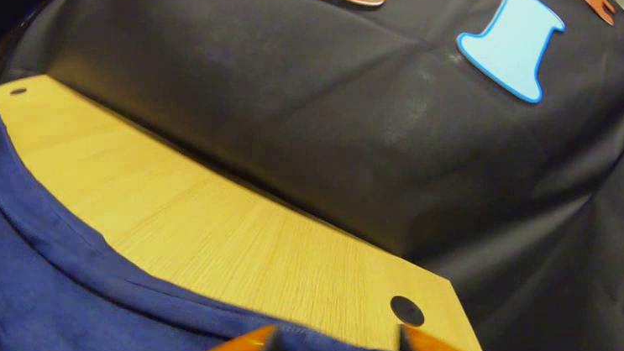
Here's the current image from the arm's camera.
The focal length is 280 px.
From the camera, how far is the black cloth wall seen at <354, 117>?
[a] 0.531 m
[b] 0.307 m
b
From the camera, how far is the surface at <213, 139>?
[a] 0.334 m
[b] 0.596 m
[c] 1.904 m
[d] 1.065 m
a
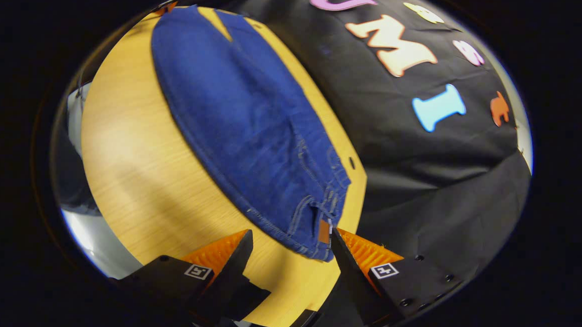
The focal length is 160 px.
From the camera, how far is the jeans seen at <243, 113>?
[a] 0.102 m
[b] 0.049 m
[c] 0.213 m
c
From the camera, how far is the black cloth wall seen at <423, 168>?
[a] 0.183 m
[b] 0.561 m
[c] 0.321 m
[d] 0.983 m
b
